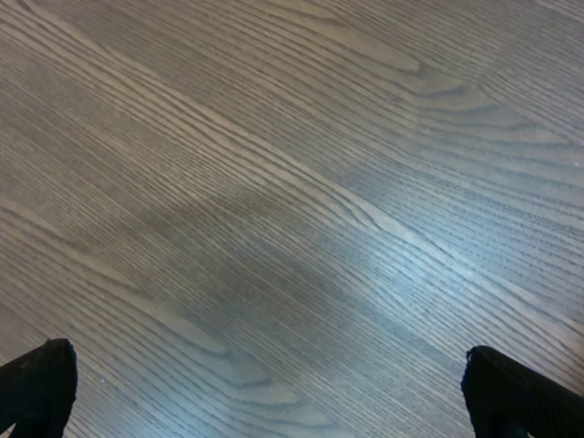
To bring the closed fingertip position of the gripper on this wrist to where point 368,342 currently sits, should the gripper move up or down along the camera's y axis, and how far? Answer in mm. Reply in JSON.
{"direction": "down", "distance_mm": 63}

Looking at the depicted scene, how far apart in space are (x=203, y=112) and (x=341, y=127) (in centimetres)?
11.9

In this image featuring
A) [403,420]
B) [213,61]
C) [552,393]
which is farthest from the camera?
[213,61]

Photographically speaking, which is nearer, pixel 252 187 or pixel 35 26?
pixel 252 187

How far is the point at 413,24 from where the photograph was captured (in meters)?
0.33

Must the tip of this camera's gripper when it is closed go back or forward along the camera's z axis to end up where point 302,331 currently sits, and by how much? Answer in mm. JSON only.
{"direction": "forward", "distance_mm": 222}

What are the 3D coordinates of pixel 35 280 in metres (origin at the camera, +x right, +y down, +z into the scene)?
(-0.227, 0.054, 0.338)

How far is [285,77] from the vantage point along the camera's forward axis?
13.31 inches

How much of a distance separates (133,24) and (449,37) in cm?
27.7

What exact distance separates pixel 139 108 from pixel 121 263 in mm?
137

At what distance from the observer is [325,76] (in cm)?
33.6

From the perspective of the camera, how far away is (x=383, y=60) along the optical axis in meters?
0.33

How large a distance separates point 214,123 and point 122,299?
171mm

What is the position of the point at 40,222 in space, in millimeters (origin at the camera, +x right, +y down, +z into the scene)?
(-225, 3, 342)

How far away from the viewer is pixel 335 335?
31.5 cm

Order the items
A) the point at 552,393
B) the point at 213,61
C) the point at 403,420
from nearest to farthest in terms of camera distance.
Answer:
the point at 552,393 < the point at 403,420 < the point at 213,61

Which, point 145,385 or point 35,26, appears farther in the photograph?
point 35,26

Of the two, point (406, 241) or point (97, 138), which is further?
point (97, 138)

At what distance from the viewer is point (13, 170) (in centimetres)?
34.9

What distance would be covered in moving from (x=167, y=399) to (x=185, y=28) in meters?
0.32

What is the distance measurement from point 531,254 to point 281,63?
0.25m

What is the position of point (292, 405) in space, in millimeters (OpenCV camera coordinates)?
(0, 148, 312)

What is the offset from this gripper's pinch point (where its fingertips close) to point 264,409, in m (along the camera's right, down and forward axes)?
(-0.017, 0.118, 0.219)

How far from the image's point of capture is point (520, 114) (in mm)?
321

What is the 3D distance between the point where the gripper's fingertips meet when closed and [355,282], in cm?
23.0

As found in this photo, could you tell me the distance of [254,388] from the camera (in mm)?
316

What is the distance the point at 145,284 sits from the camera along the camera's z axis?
1.082 ft
